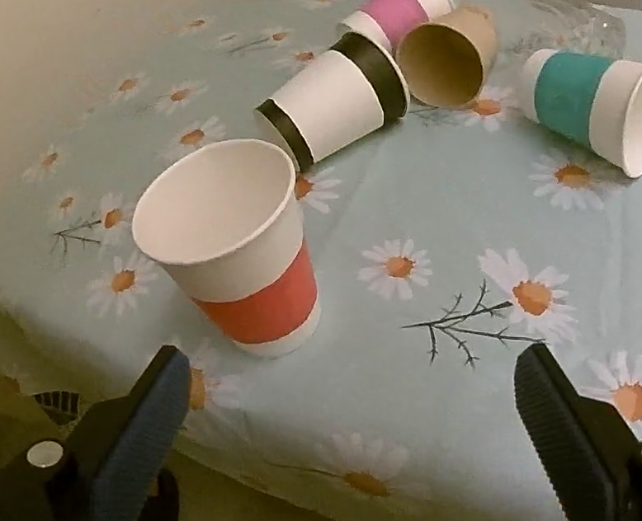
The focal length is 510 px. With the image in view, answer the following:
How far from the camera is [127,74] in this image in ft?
1.881

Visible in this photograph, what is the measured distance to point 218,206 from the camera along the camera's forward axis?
0.733 ft

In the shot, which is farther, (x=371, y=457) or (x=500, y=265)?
(x=500, y=265)

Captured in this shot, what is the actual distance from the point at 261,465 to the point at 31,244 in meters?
0.273

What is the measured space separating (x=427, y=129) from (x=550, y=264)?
149 millimetres

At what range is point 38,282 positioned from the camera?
1.141ft

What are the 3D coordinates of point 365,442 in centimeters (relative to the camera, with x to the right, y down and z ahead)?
(1.9, 8.2, 21.7)

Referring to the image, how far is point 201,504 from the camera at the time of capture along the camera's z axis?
62.7 centimetres

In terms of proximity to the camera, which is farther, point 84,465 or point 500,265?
point 500,265

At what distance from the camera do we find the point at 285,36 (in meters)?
0.527

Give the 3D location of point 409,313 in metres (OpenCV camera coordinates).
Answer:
(0.045, 0.027, 0.256)

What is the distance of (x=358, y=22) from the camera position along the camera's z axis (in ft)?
1.273

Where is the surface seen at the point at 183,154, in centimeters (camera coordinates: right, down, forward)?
(-11.6, -8.8, 40.9)

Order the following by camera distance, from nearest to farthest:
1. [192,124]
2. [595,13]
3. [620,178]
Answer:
[620,178] → [595,13] → [192,124]

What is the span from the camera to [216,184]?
0.230m

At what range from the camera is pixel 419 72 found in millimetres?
361

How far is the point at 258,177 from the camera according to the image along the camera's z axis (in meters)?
0.221

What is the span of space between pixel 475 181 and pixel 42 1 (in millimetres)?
817

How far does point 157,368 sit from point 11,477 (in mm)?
42

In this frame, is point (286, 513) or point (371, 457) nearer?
point (371, 457)

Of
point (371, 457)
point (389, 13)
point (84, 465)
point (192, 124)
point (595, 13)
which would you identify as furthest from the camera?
point (192, 124)

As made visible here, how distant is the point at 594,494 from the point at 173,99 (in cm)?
50.6

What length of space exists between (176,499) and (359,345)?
521 mm
